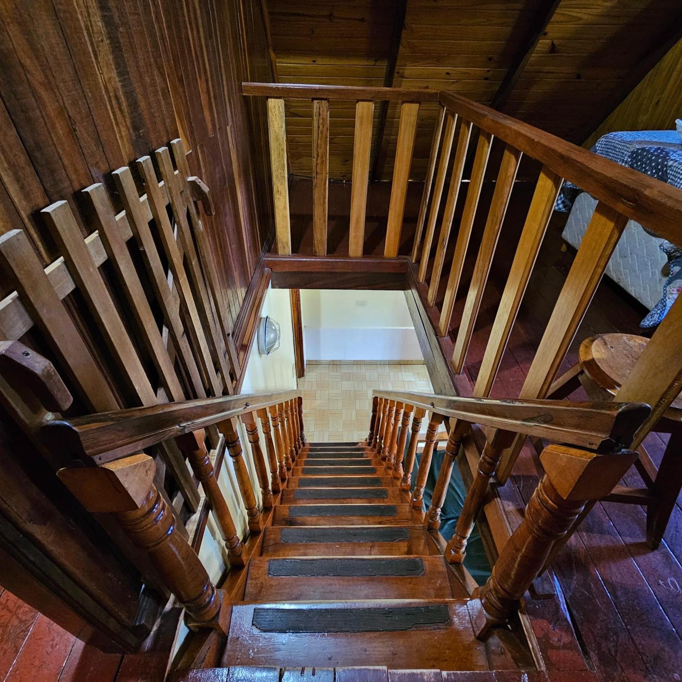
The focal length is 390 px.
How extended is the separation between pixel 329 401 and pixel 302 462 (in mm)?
2060

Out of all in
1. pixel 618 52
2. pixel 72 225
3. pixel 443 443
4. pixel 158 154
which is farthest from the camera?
pixel 443 443

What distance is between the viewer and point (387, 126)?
331cm

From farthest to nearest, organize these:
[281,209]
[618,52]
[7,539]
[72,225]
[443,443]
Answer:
[443,443] > [618,52] > [281,209] > [72,225] > [7,539]

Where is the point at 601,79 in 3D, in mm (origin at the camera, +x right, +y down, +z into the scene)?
(2061, -2074, 3072)

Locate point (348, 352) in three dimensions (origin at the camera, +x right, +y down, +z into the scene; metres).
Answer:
(0.11, 0.18, 5.93)

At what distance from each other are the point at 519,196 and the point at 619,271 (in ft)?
5.91

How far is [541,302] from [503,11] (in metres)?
1.96

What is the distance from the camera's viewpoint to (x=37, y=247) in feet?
2.20

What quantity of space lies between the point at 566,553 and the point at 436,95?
2118mm

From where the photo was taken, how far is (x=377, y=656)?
877 millimetres

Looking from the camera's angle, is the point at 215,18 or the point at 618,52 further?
the point at 618,52

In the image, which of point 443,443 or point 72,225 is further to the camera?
point 443,443

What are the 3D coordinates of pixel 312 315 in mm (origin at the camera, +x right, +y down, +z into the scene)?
(-408, -369, 5559)

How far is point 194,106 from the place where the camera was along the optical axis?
1372 mm

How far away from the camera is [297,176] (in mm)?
3924

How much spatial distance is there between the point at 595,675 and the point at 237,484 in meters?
1.66

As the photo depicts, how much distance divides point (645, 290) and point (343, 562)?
2.14 m

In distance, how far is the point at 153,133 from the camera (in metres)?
1.08

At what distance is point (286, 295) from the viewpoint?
4.45m

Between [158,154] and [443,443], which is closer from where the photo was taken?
[158,154]

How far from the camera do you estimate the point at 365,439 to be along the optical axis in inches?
188

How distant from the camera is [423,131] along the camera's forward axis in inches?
137
